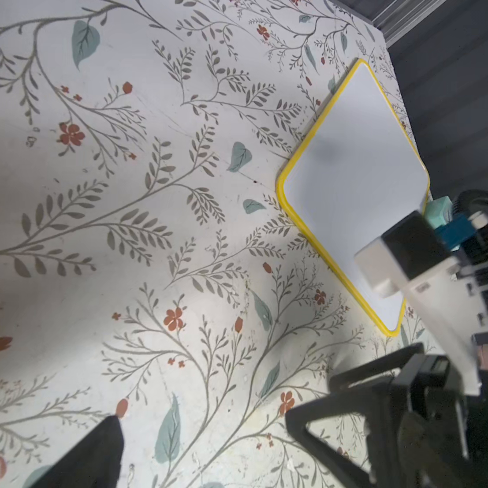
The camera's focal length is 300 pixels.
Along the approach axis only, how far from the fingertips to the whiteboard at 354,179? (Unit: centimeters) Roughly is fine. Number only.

28

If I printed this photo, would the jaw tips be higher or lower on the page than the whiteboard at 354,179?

lower

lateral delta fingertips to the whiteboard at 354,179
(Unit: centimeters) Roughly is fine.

11 to the right

